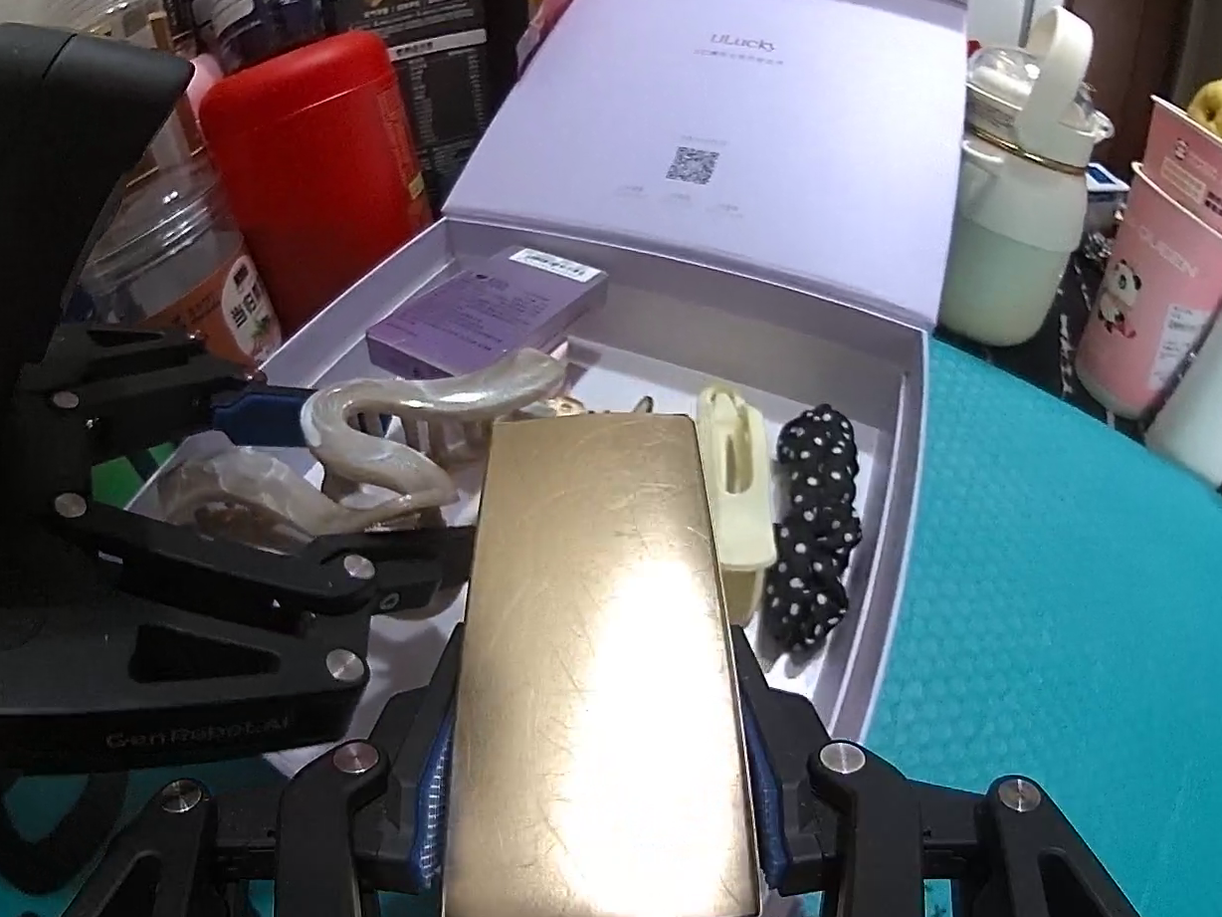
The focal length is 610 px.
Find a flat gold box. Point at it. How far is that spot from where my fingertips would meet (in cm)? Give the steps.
Where the fingertips would meet: at (605, 646), depth: about 12.9 cm
Flat gold box: at (603, 684), depth: about 9.0 cm
Ahead = object depth - fingertip depth = 9.0 - 12.9 = -3.9 cm
Right of the fingertips: about -0.1 cm
Down from the fingertips: about -0.5 cm
Distance = sqrt(ahead^2 + right^2 + down^2) = sqrt((-3.9)^2 + (-0.1)^2 + (-0.5)^2) = 3.9 cm
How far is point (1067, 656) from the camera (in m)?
0.170
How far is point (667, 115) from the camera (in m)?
0.243
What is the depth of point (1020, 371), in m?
0.283
